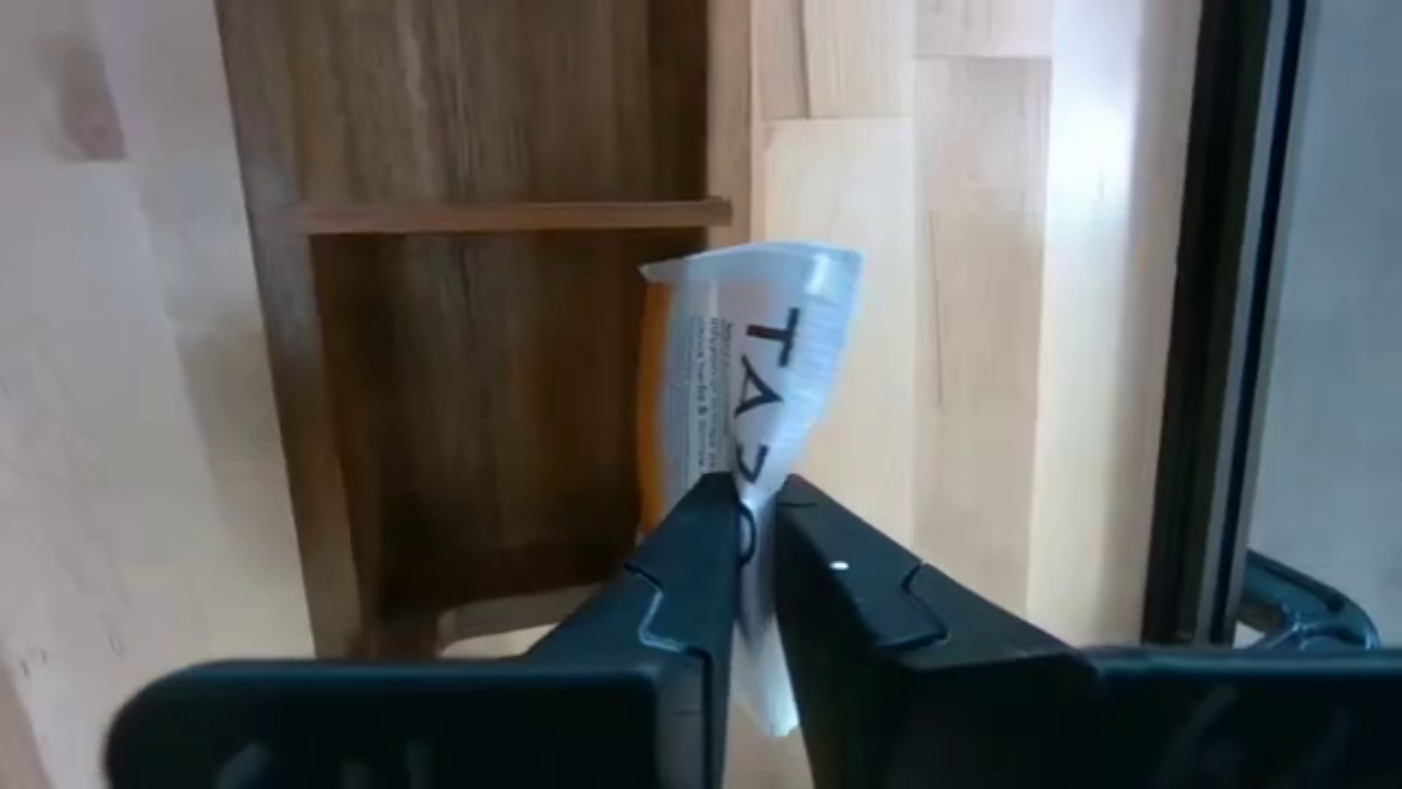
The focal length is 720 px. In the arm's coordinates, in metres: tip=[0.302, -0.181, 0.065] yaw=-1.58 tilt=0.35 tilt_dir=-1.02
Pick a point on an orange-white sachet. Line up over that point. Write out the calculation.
Orange-white sachet: at (745, 373)
Going straight down, the gripper lands at: (651, 415)
Gap right in the image ≈ -0.005 m (measured parallel to the ground, though from here the point appears right of the landing spot)
Gap up in the image ≈ 0.023 m
Image right, in the arm's axes = (cos(yaw), sin(yaw)) = (cos(-1.58), sin(-1.58)) = (-0.009, -1.000)
Image up, in the arm's axes = (-sin(yaw), cos(yaw)) = (1.000, -0.009)
Move = gap right * image right + gap up * image up = -0.005 * (-0.009, -1.000) + 0.023 * (1.000, -0.009) = (0.023, 0.005) m
Goal = tip + move = (0.302, -0.181) + (0.023, 0.005) = (0.325, -0.176) m
Length of the move = sqrt(0.023^2 + 0.005^2) = 0.024 m
Lined up before the move (within 0.02 m)? 0.024 >= 0.02, so no
